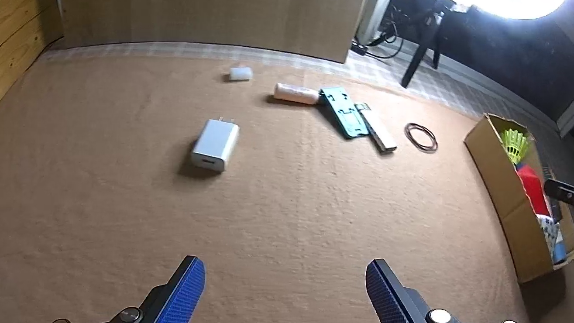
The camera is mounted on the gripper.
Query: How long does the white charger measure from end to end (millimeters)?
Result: 53 mm.
